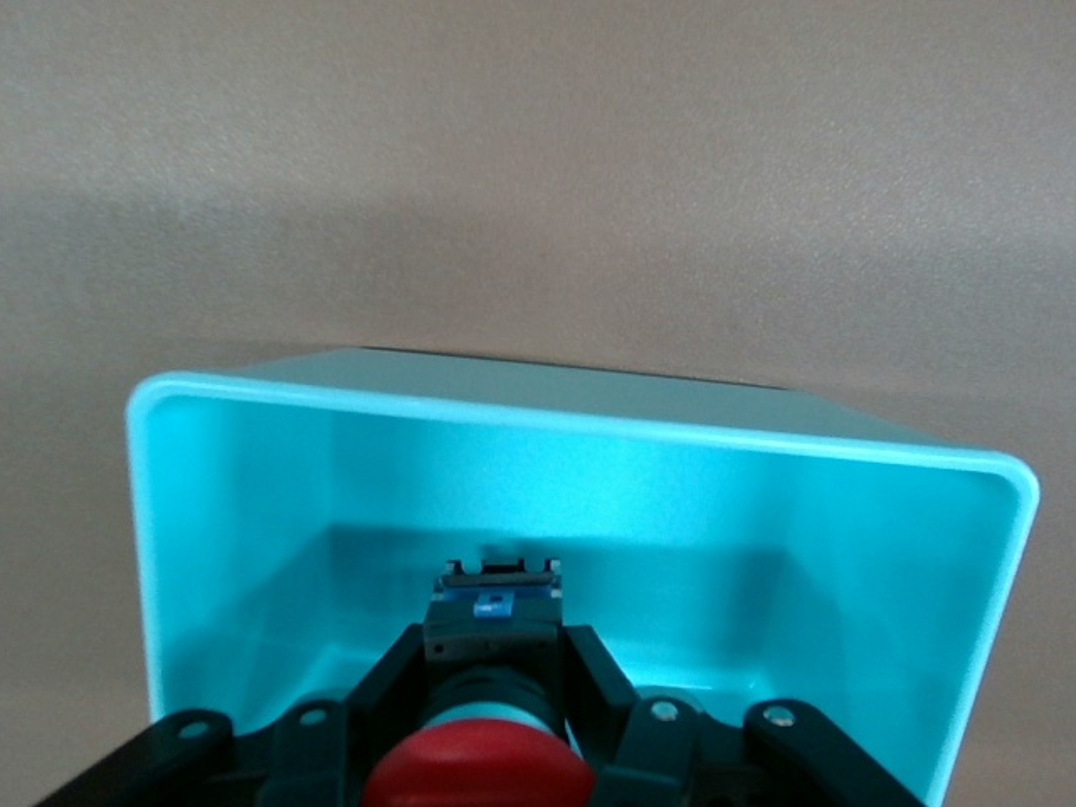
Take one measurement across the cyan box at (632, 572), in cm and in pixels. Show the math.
Real size ≈ 14.3 cm
Opposite edges: (136, 520), (999, 611)
Size in the image = √((999 − 136)² + (611 − 520)²) = 868 px
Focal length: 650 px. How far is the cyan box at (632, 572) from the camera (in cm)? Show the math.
Distance from the camera = focal length × real size / size in the image = 650 × 14.3 / 868 = 10.7 cm
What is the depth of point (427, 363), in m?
0.144
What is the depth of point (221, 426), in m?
0.120
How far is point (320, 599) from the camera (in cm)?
17.9
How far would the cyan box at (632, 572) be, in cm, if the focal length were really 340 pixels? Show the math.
Distance from the camera = focal length × real size / size in the image = 340 × 14.3 / 868 = 5.6 cm
